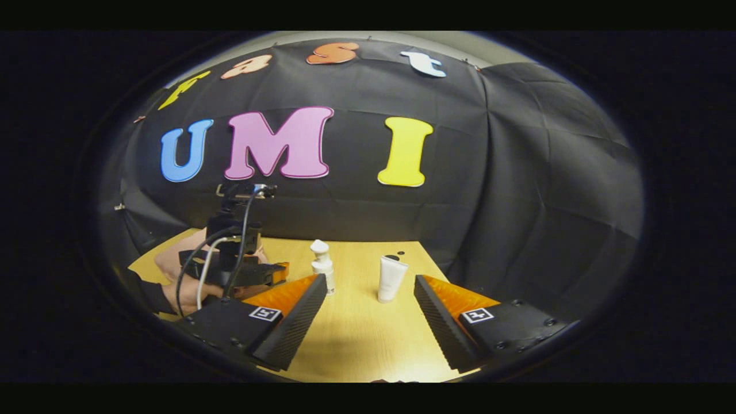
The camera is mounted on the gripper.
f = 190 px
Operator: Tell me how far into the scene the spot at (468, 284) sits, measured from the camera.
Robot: 69 centimeters.
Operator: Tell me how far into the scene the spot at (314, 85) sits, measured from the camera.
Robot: 43 centimeters.
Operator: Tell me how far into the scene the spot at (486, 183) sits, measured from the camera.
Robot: 63 centimeters.
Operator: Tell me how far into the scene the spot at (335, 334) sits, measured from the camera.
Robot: 28 centimeters.
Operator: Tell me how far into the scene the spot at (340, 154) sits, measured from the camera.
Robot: 53 centimeters.
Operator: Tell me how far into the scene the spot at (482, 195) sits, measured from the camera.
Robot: 66 centimeters.
